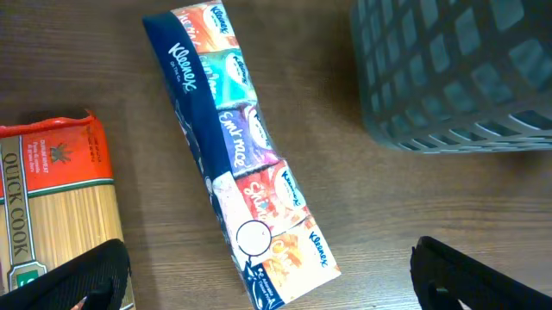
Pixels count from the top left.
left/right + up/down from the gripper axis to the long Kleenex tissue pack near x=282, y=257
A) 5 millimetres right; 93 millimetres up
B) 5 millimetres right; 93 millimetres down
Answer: B
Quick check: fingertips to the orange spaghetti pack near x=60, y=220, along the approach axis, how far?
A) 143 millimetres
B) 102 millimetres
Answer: B
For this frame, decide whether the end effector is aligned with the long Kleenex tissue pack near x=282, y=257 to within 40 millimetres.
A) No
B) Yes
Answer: A
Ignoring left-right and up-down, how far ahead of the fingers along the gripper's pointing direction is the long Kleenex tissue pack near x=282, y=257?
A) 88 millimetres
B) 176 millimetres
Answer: A
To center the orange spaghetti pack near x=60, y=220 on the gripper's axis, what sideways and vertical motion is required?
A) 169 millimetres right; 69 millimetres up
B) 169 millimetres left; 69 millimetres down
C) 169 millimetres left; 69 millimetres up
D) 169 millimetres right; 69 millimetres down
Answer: B
